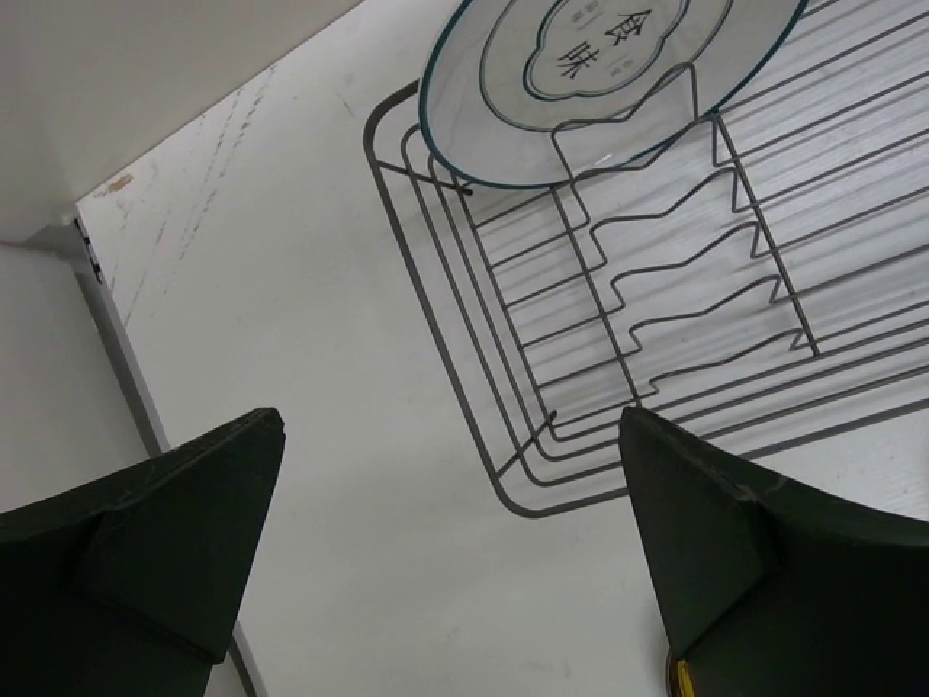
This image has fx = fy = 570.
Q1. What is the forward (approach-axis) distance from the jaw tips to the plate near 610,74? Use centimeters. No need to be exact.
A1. 24 centimeters

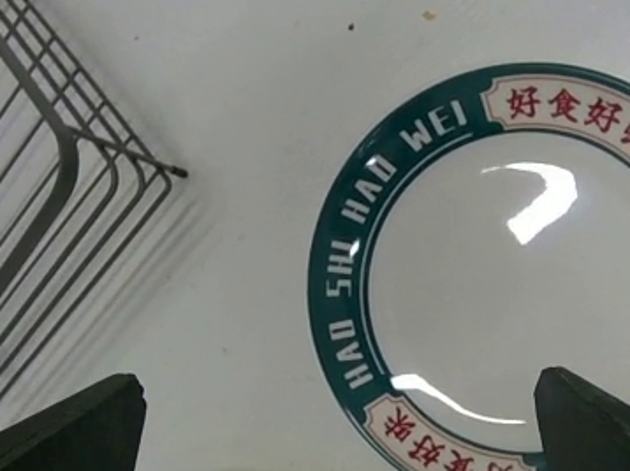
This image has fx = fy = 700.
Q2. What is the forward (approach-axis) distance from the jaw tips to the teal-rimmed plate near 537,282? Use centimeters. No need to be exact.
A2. 13 centimeters

